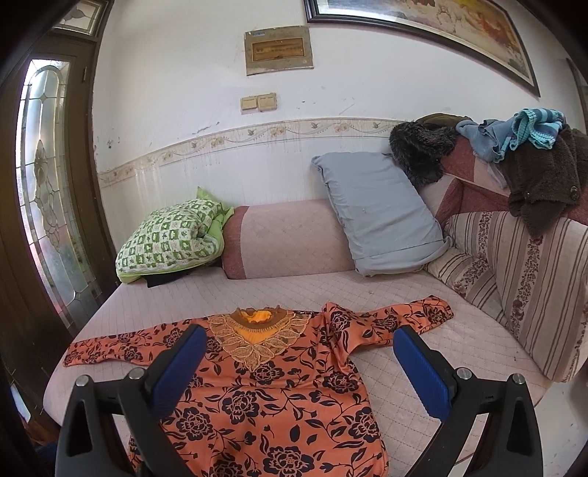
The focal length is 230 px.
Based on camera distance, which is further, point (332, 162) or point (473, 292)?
point (332, 162)

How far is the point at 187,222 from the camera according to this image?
705 millimetres

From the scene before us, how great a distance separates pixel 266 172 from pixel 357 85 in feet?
2.067

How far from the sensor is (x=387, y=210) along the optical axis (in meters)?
0.733

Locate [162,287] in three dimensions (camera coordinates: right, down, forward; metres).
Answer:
(-0.527, 0.115, 0.760)

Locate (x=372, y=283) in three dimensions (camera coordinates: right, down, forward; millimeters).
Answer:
(249, 85, 725)

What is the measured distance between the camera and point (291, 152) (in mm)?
965

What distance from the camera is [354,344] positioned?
0.412 meters

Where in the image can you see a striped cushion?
(513,274)

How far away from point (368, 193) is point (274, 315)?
53.4 centimetres

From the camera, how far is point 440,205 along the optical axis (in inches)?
30.17

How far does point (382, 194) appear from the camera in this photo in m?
0.772

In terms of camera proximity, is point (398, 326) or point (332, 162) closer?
point (398, 326)

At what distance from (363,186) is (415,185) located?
28.9cm

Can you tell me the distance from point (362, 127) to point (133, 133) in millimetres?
1240

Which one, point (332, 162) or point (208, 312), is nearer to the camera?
point (208, 312)

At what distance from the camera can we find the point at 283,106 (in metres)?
0.875

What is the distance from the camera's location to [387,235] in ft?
2.294
